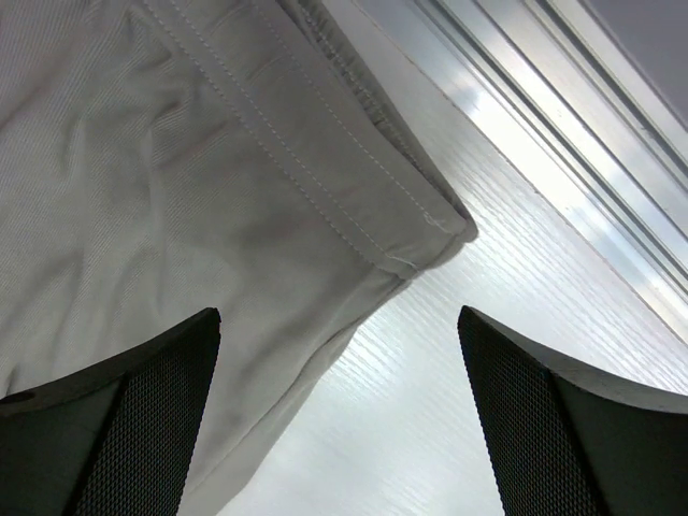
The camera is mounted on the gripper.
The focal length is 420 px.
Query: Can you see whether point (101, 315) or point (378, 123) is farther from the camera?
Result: point (101, 315)
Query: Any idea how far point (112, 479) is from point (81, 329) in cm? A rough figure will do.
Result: 16
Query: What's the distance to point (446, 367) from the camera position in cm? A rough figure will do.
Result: 21
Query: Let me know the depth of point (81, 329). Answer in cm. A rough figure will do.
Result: 22
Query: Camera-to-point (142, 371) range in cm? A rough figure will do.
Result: 9
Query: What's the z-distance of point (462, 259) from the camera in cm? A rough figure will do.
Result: 19
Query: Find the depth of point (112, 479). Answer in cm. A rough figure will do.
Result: 8
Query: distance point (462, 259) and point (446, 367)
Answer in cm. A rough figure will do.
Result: 6
